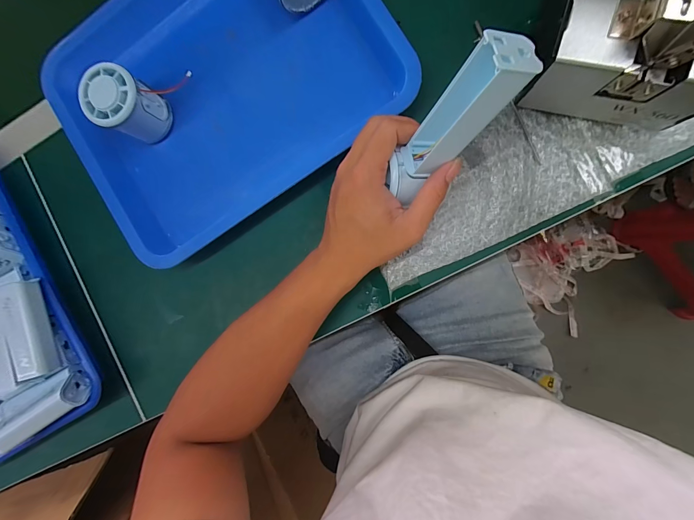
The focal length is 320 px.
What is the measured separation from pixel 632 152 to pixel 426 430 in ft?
1.032

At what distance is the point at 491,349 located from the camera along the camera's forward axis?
0.423 meters

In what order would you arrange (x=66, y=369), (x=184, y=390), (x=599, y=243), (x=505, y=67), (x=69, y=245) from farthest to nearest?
(x=599, y=243), (x=69, y=245), (x=66, y=369), (x=184, y=390), (x=505, y=67)

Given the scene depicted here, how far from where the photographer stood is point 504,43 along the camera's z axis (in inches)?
6.61

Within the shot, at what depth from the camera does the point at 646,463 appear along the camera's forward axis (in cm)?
20.2

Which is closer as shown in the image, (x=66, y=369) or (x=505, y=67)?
(x=505, y=67)

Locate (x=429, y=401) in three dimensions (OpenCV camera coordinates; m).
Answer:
(0.085, 0.146, 0.326)

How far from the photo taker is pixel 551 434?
25.5cm

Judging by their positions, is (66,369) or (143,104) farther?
(66,369)

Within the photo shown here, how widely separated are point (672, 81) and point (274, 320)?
34.0cm

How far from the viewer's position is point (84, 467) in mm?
381

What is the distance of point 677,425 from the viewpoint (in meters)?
0.893

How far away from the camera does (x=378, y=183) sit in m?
0.235

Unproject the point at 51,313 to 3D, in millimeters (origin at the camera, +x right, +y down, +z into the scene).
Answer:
(-320, 58, 343)

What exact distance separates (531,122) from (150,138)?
1.259 feet

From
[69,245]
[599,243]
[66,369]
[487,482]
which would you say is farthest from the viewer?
[599,243]

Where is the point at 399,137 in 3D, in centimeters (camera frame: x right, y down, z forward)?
(4.0, -9.2, 23.9)

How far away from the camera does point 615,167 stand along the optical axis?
0.938 ft

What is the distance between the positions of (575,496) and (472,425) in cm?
8.8

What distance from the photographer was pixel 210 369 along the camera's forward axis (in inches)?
11.16

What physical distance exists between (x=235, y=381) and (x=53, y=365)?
0.719 ft

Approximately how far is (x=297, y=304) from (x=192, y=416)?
13.4 centimetres

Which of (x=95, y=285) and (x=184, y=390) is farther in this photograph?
(x=95, y=285)
